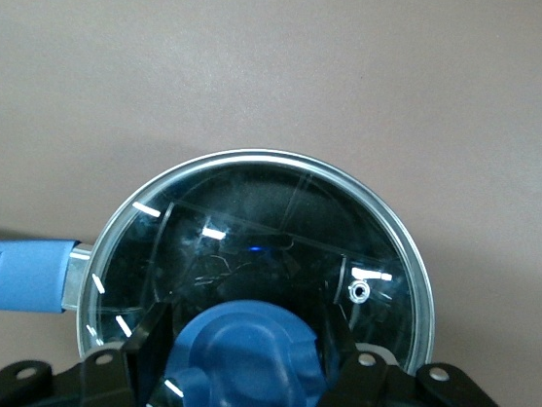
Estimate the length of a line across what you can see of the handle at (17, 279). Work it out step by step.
True size ≈ 3.5 cm
Edge pixels: (17, 240), (17, 310)
Apparent size = 310 − 240 = 70 px
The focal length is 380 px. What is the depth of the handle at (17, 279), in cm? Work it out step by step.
Depth = focal length × true size / apparent size = 380 × 3.5 / 70 = 19.0 cm
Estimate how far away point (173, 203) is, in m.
0.188
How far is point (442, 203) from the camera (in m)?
0.269
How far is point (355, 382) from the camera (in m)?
0.101
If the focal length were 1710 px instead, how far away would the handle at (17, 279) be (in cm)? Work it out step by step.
Depth = focal length × true size / apparent size = 1710 × 3.5 / 70 = 85.5 cm
